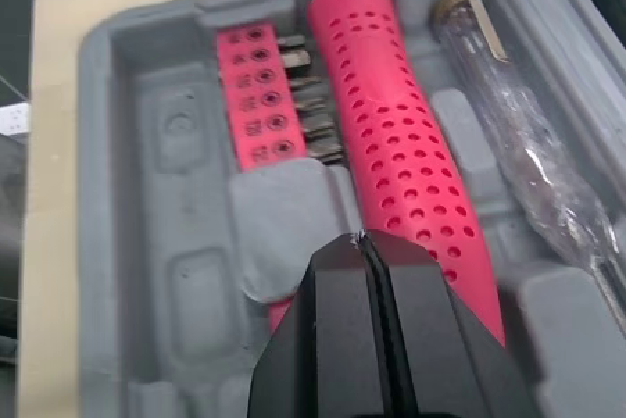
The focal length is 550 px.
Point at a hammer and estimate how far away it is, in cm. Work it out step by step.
Pixel: (404, 154)
Edge pixels: (354, 189), (450, 152)
Span in the image = √((450 − 354)² + (189 − 152)²) = 103 px
Real span ≈ 2.3 cm
Depth = focal length × real span / span in the image = 550 × 2.3 / 103 = 12.3 cm
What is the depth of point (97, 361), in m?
0.103
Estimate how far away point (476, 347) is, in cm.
6.6
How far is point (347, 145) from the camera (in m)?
0.129
